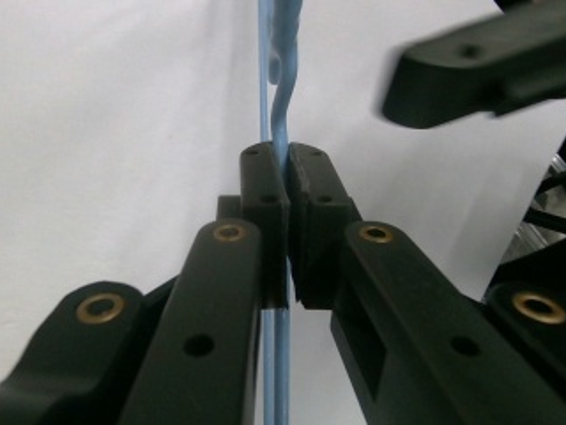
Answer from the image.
Say the depth of point column 303, row 262. Answer in cm.

It's roughly 8.8 cm from the lens.

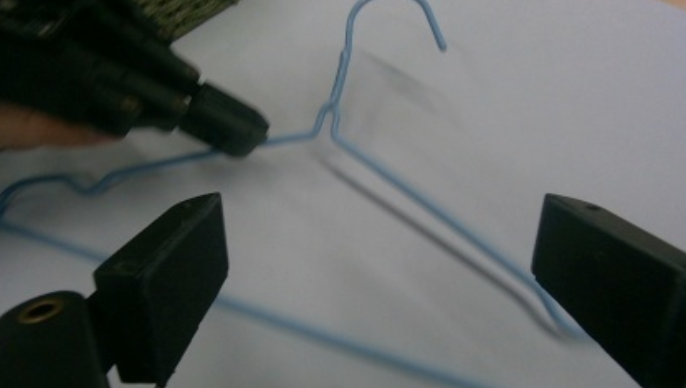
Say the depth of point column 184, row 114. Answer in cm.

It's roughly 17.2 cm from the lens.

